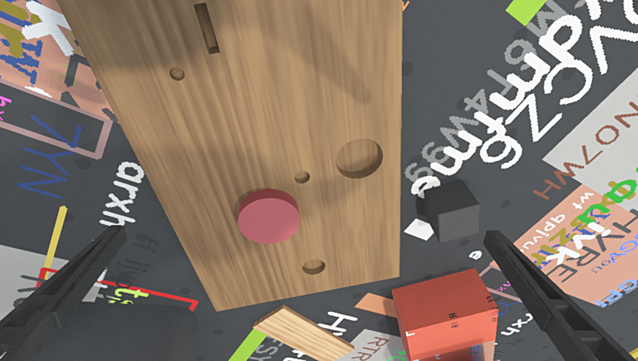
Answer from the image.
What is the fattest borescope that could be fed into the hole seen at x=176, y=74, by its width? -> 0.6 cm
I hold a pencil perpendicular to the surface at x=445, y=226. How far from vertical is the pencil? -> 0 degrees
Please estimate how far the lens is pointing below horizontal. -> 52 degrees
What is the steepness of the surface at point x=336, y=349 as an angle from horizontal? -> 0 degrees
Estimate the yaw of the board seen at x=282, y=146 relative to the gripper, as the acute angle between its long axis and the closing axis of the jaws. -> 81 degrees
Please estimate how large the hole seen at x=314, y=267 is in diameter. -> 1.4 cm
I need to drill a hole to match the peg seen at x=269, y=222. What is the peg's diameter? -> 3.1 cm
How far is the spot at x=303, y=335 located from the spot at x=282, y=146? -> 16.5 cm
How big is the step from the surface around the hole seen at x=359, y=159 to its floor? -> 0.5 cm
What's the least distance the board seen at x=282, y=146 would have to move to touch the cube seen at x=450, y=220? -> 1.5 cm
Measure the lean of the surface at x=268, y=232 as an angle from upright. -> 90 degrees
